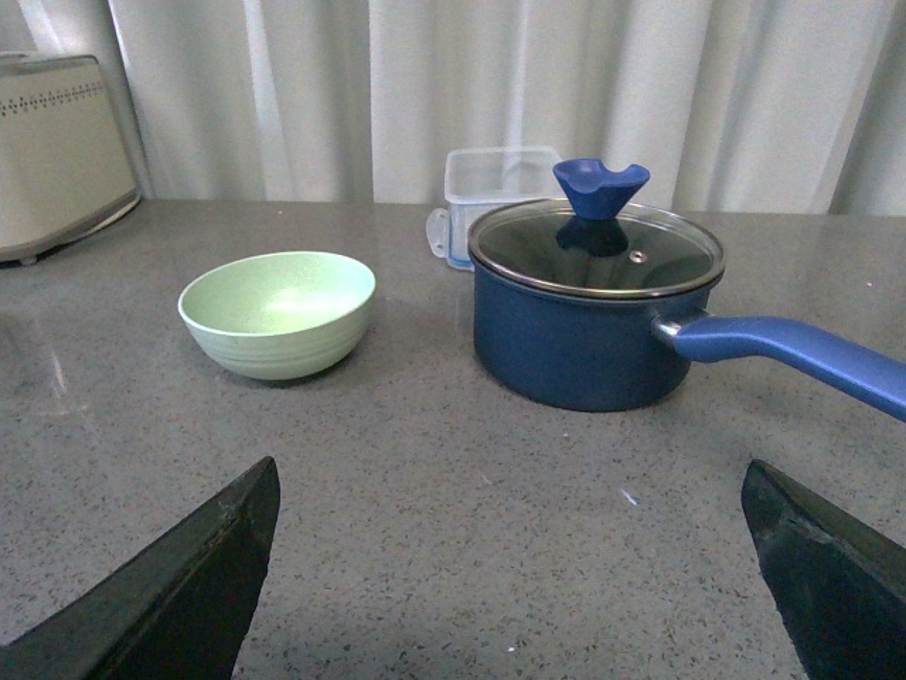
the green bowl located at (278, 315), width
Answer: 0.122m.
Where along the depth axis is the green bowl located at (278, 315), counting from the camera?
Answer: 0.445m.
